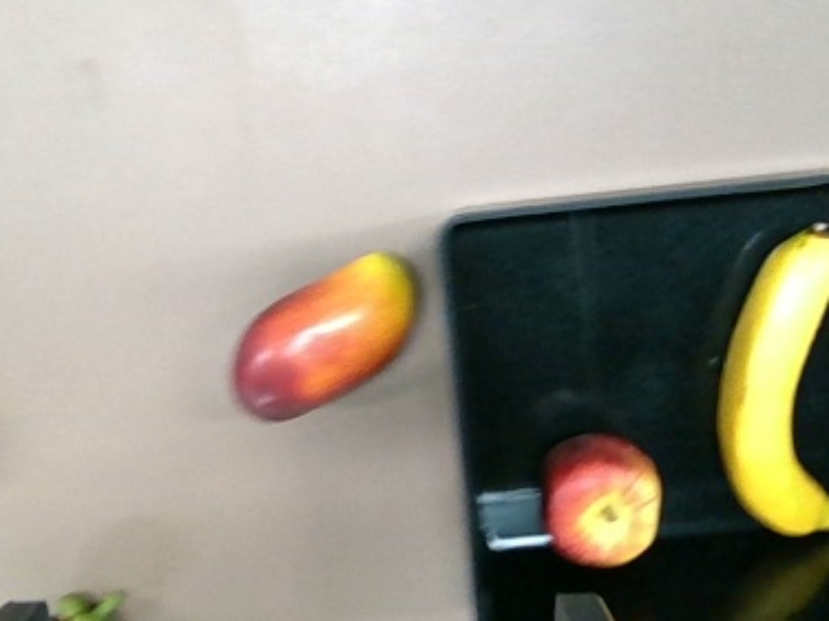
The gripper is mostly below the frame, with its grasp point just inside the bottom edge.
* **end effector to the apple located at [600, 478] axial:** 30.7 centimetres
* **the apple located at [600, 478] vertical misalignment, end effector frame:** 6.7 centimetres down
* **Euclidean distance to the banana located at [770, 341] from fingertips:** 39.2 centimetres
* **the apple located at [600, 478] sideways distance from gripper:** 14.2 centimetres to the right
